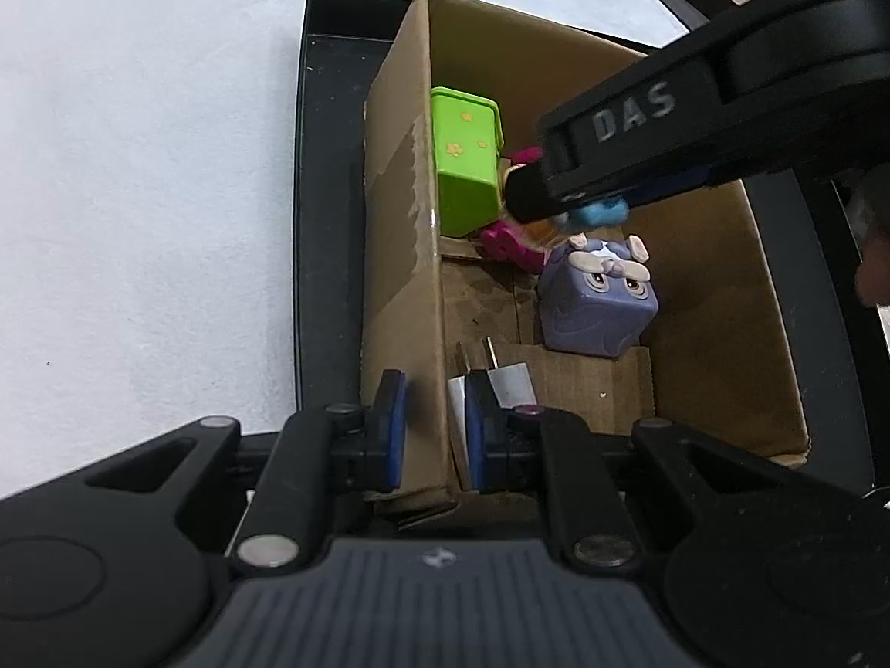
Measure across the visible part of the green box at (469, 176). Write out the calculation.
Physical span ≈ 6.6 cm
Opposite edges: (465, 93), (472, 233)
Span in the image = √((472 - 465)² + (233 - 93)²) = 140 px
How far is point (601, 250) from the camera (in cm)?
26.4
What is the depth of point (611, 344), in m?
0.26
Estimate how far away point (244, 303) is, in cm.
24.8
